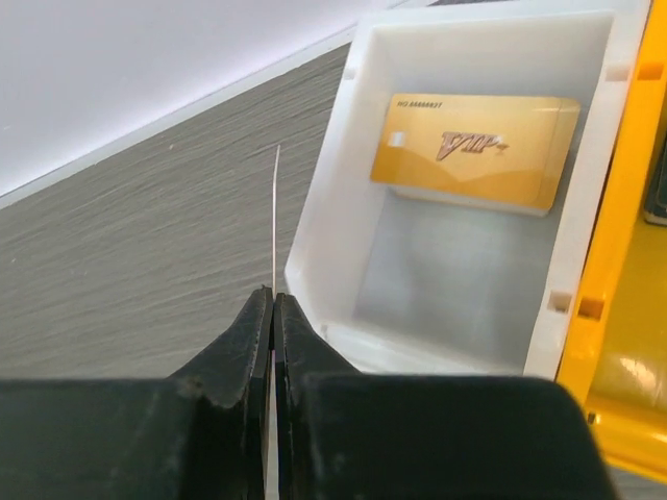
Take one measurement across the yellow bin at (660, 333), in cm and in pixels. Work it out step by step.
Real size ≈ 15.6 cm
Edges: (638, 57), (638, 472)
Apparent size = 472 − 57 = 415 px
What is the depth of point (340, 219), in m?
0.242
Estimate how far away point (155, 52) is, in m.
0.348
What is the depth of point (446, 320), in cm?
25.1
